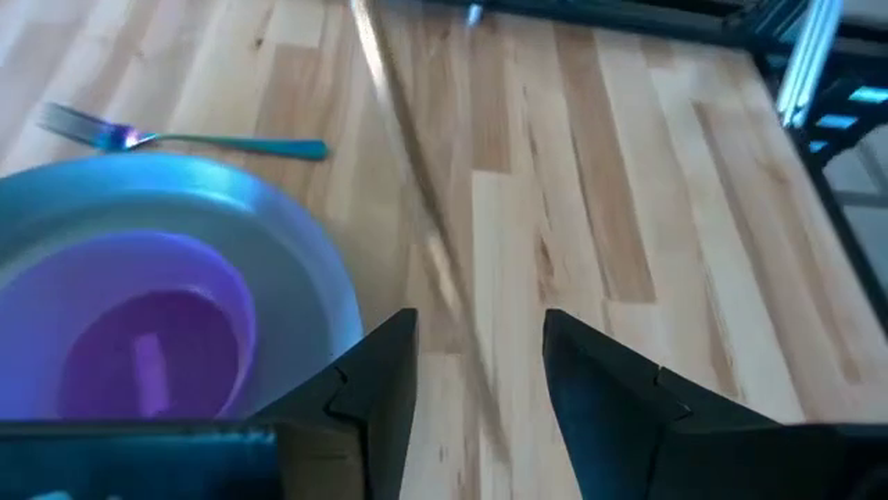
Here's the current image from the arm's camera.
For the fork located at x=108, y=136 versus the plate located at x=81, y=199, the item nearer the tool tip is the plate.
